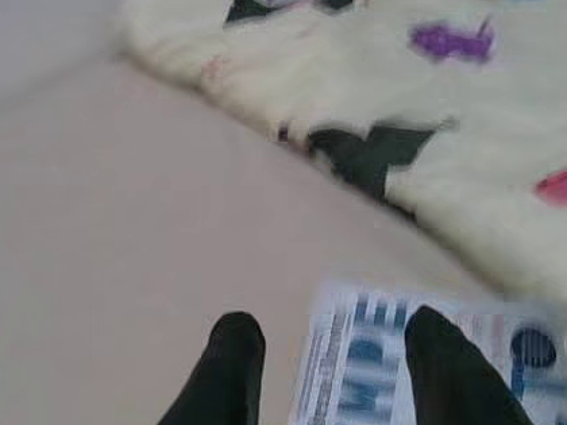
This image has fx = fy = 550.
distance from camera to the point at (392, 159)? approximately 534 mm
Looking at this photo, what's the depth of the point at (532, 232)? approximately 431 mm
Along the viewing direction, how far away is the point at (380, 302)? approximately 431 mm
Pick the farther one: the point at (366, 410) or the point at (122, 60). the point at (122, 60)
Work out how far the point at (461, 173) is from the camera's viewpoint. approximately 498 mm
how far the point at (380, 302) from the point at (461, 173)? approximately 152 mm
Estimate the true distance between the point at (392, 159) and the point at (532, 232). approximately 153 mm
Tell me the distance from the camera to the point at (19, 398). approximately 455 mm
